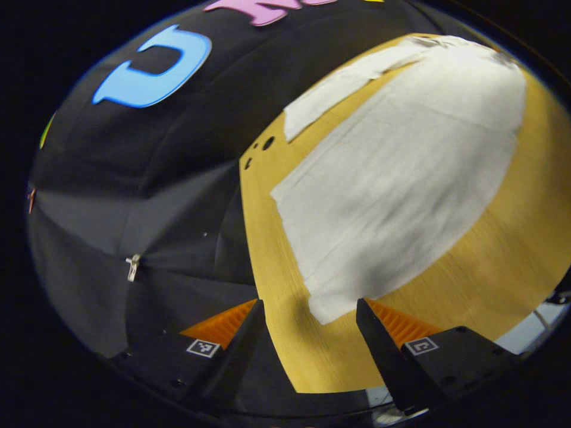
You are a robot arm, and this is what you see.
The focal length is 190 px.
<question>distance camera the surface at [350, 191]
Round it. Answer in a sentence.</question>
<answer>The surface at [350, 191] is at a depth of 22 centimeters.</answer>
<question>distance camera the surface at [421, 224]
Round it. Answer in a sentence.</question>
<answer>The surface at [421, 224] is at a depth of 14 centimeters.</answer>
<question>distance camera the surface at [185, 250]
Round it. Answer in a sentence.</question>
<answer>The surface at [185, 250] is at a depth of 64 centimeters.</answer>
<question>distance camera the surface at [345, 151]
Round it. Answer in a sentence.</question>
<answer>The surface at [345, 151] is at a depth of 26 centimeters.</answer>
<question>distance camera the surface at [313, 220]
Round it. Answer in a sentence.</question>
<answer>The surface at [313, 220] is at a depth of 25 centimeters.</answer>
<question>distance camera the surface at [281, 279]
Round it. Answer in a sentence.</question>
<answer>The surface at [281, 279] is at a depth of 25 centimeters.</answer>
